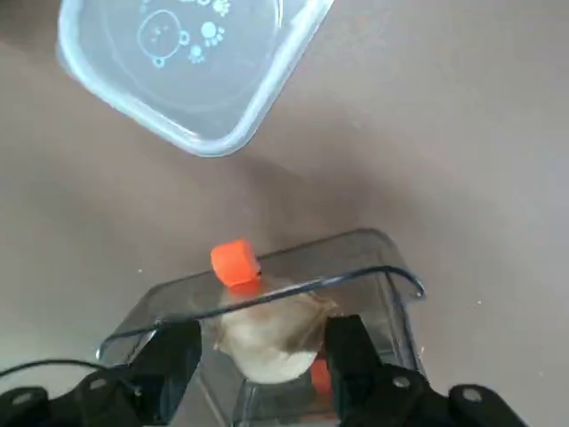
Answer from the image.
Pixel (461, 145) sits 19 cm from the camera.
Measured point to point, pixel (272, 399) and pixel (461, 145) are 20 cm apart.
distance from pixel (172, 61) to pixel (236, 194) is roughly 8 cm
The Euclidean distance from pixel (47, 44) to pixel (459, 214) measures 25 cm.
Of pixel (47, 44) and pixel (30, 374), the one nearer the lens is pixel (47, 44).
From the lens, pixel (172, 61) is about 18 cm away.
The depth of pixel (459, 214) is 20 cm.
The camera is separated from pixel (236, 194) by 21 cm.
